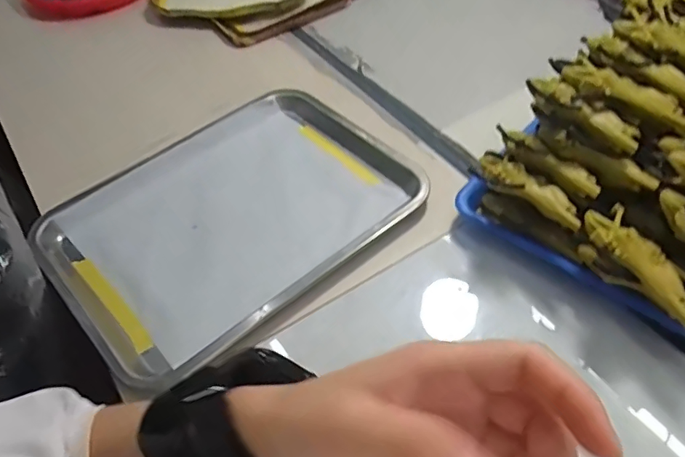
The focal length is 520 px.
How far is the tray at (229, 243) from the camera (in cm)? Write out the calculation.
Opposite edges: (79, 323), (367, 133)
Real span: about 35.5 cm
Span in pixels = sqrt((367 - 79)^2 + (323 - 133)^2) = 345 px
Depth = focal length * real span / span in pixels = 520 * 35.5 / 345 = 53.5 cm
